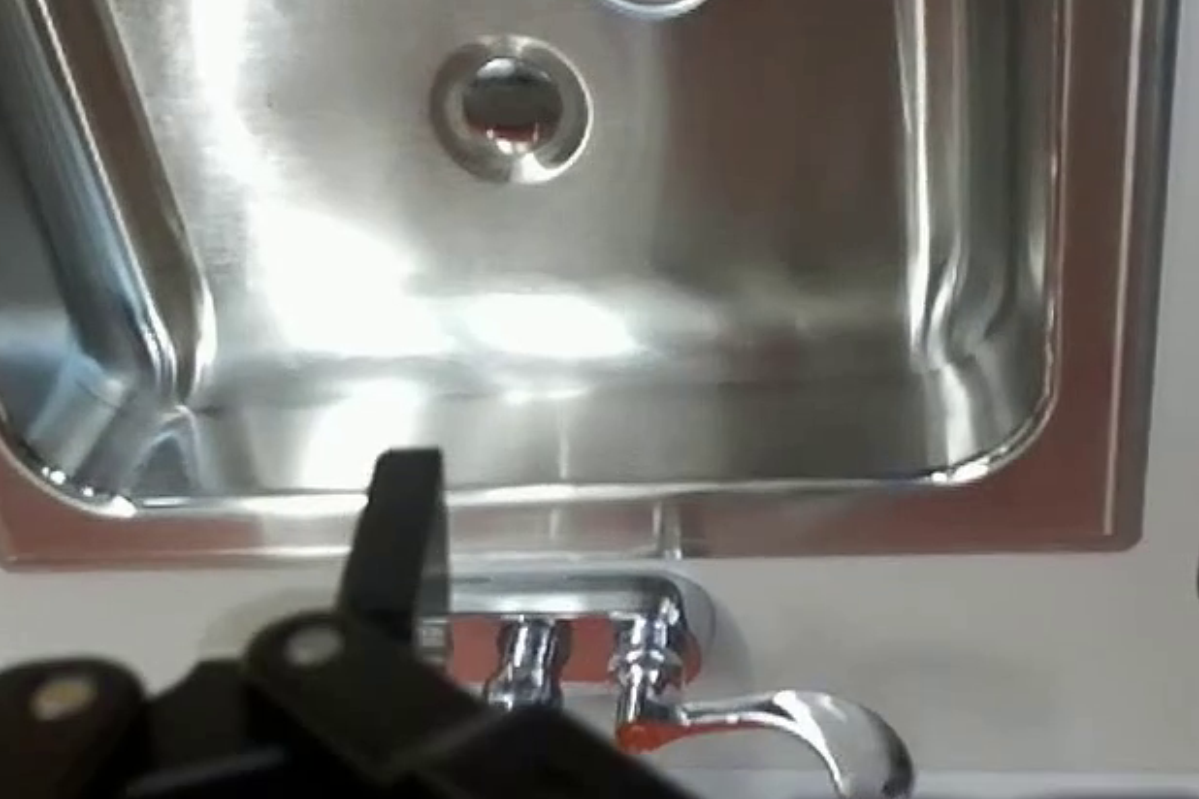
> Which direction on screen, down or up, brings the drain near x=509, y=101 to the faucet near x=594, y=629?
down
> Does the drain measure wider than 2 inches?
Yes.
